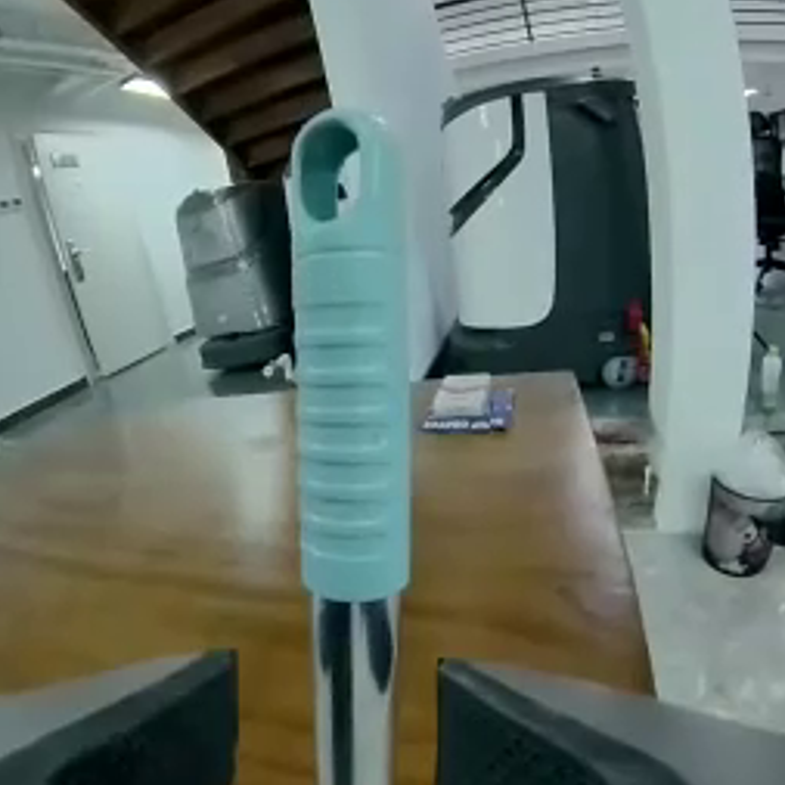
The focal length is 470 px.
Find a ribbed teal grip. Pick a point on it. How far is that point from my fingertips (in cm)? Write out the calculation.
Where the fingertips would meet: at (311, 640), depth ≈ 10.7 cm
Ribbed teal grip: at (349, 246), depth ≈ 8.2 cm
Ahead = object depth - fingertip depth = 8.2 - 10.7 = -2.5 cm
Right of the fingertips ≈ 0.9 cm
Down from the fingertips ≈ -8.5 cm
Distance = sqrt(ahead^2 + right^2 + down^2) = sqrt((-2.5)^2 + 0.9^2 + (-8.5)^2) = 8.9 cm
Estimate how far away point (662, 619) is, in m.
0.99
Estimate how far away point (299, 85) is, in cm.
243.6
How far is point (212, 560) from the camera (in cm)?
37.9
